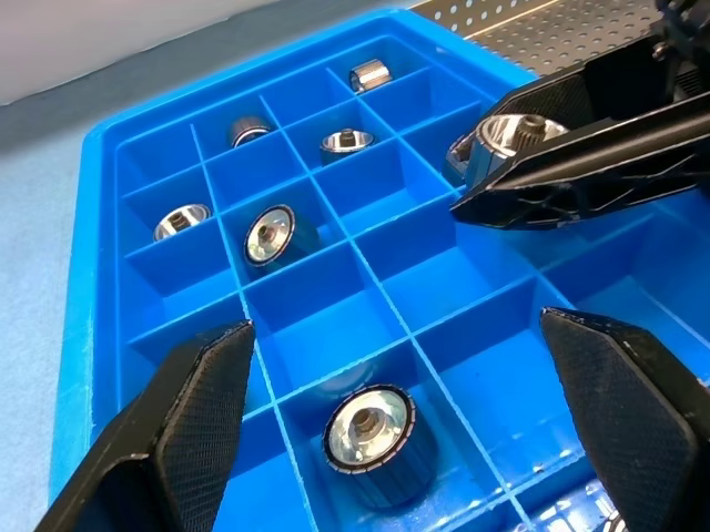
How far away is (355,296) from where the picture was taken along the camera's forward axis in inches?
8.52

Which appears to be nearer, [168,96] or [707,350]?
[707,350]

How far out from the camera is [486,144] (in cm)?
14.8

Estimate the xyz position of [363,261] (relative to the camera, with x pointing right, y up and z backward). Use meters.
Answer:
(0.004, 0.004, -0.183)

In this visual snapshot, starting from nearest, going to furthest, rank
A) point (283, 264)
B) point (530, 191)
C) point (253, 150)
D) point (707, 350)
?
point (530, 191) → point (707, 350) → point (283, 264) → point (253, 150)

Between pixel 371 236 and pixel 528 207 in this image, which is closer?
pixel 528 207

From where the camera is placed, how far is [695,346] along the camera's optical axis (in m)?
0.165

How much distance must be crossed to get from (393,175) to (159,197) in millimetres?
139

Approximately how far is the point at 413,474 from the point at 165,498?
0.331 ft

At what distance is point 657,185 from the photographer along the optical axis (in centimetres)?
11.8

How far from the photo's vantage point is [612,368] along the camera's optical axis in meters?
0.076

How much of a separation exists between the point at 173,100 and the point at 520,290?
246 mm

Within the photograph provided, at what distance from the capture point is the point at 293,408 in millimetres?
157

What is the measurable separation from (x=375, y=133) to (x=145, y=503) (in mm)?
235

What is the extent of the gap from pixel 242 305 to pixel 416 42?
20.2cm

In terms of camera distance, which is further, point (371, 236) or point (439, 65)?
point (439, 65)

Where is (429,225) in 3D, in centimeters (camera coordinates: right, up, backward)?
(3.5, 2.1, -20.4)

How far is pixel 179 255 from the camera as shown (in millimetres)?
229

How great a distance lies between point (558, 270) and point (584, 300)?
3.6 cm

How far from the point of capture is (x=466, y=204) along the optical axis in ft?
0.453

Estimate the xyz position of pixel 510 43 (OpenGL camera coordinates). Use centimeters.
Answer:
(15.0, 21.8, -41.1)

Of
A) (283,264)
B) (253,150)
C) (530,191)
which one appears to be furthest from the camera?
(253,150)

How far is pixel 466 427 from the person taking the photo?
130 millimetres
